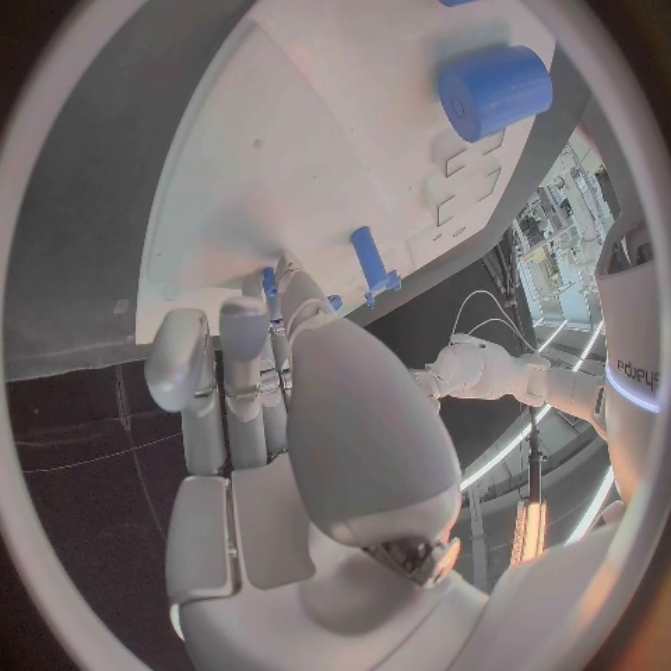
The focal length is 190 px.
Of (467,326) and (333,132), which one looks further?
(467,326)

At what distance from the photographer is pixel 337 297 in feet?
0.940

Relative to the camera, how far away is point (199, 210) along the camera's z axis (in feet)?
0.246

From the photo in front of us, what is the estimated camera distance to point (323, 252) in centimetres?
16.6

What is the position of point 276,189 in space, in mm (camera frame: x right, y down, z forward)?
(-28, -63, 89)

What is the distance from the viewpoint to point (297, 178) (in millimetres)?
88

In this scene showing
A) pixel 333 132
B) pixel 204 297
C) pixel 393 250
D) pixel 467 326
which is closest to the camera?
pixel 333 132

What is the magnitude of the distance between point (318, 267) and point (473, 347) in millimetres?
353

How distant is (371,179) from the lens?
106 millimetres

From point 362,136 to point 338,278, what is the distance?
16.2 centimetres

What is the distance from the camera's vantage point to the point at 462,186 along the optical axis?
4.40 inches

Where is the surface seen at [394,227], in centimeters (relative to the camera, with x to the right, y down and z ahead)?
(6.6, -8.6, 17.1)

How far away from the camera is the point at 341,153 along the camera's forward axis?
0.272 ft

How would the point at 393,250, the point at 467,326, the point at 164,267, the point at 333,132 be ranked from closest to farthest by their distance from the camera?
the point at 333,132 → the point at 164,267 → the point at 393,250 → the point at 467,326

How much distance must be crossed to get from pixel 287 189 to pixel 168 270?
8.9cm

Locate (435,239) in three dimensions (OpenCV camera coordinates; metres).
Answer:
(0.149, -0.106, 0.226)

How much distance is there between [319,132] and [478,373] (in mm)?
421

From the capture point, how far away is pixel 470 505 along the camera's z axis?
1.664m

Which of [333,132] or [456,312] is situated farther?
[456,312]

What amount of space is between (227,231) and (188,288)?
2.32 inches

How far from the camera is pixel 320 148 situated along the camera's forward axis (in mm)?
77

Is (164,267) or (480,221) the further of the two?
(480,221)

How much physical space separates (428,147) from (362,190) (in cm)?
5.2
